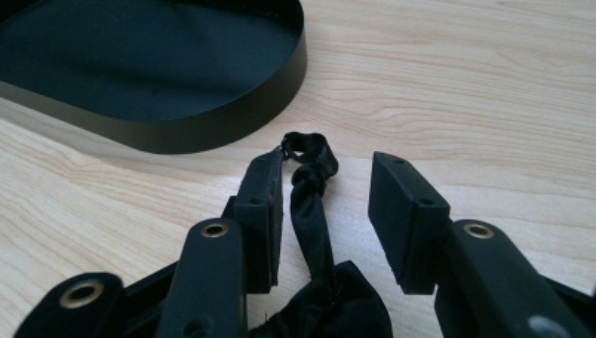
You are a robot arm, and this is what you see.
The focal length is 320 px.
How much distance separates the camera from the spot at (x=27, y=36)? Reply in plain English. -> Somewhere near 276 mm.
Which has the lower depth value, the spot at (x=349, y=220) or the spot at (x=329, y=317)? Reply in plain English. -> The spot at (x=329, y=317).
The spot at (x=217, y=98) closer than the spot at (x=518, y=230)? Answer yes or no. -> No
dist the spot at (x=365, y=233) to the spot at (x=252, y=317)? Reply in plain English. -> The distance is about 62 mm.
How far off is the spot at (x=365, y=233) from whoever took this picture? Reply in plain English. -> It's 152 mm away.
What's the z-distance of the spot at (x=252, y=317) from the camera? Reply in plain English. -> Approximately 135 mm.
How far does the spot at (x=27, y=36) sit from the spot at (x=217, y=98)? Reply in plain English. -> Straight line: 203 mm.
